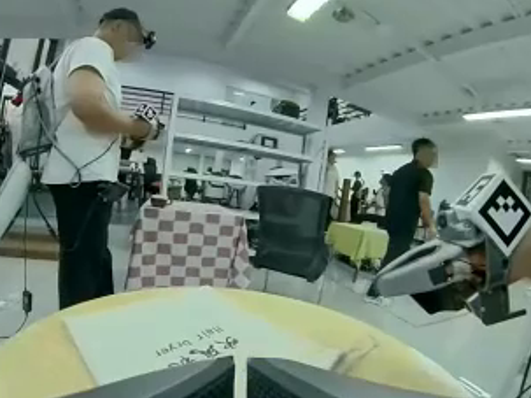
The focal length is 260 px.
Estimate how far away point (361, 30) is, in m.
2.48
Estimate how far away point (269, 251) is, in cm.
192.3
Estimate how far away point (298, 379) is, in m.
0.09
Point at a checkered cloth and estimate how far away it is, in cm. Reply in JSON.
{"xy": [179, 246], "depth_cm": 154.0}
